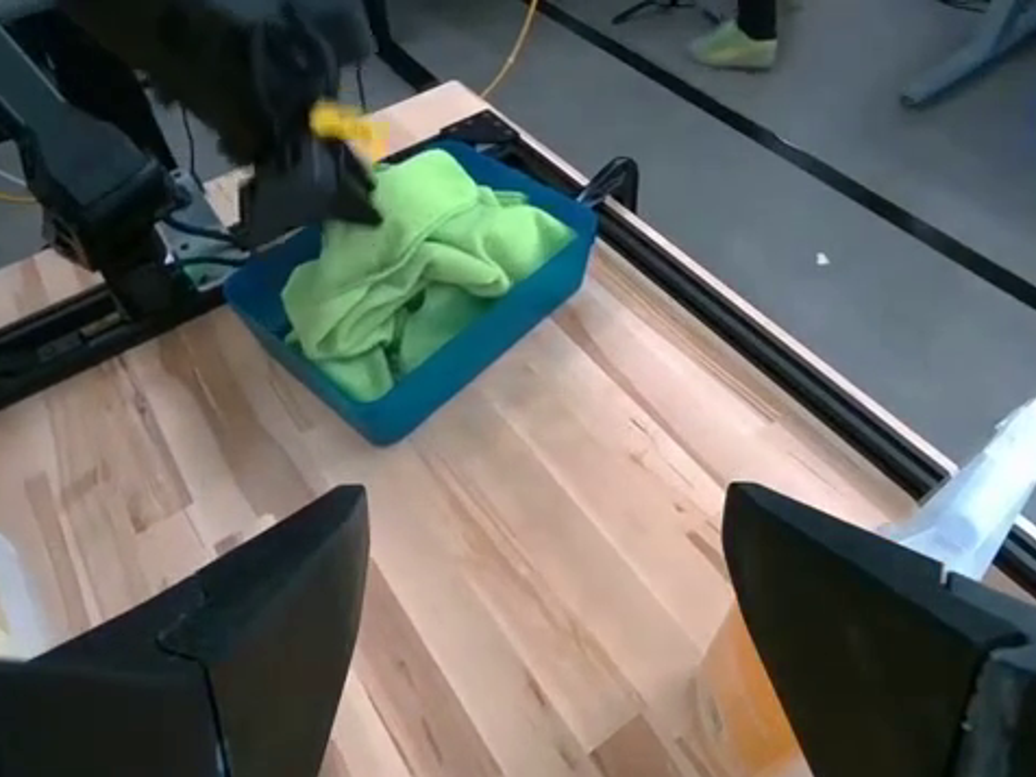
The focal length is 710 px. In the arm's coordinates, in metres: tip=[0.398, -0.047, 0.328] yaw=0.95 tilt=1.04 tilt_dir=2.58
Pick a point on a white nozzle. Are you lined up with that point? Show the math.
White nozzle: at (1000, 471)
Spot straight below the gripper: below the image
Offset right in the image ≈ 0.129 m
Offset up in the image ≈ 0.057 m
Image right, in the arm's axes = (cos(yaw), sin(yaw)) = (cos(0.95), sin(0.95)) = (0.582, 0.813)
Image up, in the arm's axes = (-sin(yaw), cos(yaw)) = (-0.813, 0.582)
Move = offset right · image right + offset up · image up = 0.129 · (0.582, 0.813) + 0.057 · (-0.813, 0.582) = (0.029, 0.138) m
Goal = tip + move = (0.398, -0.047) + (0.029, 0.138) = (0.427, 0.091) m
Distance to move = √(0.029² + 0.138²) = 0.141 m
Lined up (within 0.02 m)? 0.141 ≥ 0.02, so no
